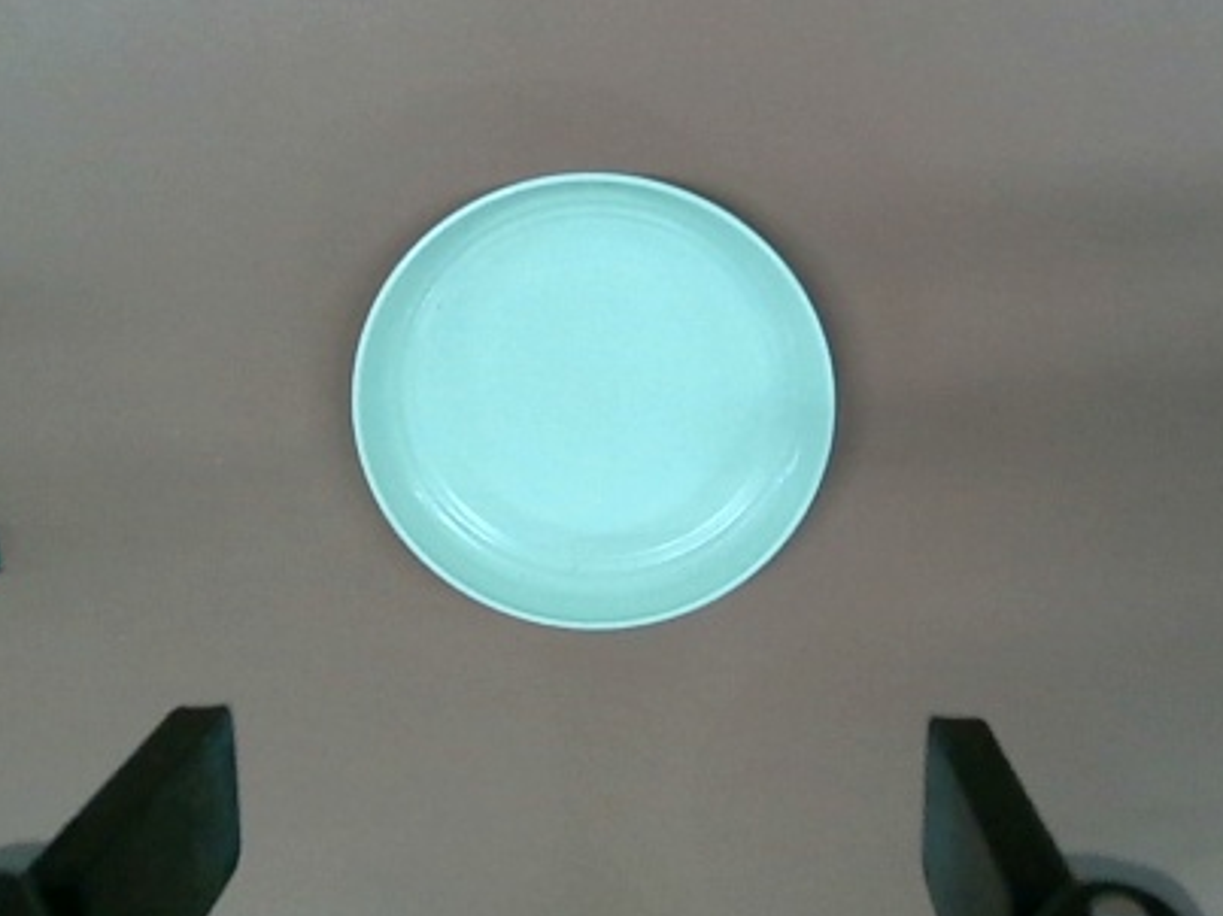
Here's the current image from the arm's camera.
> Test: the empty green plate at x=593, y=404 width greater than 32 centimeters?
No
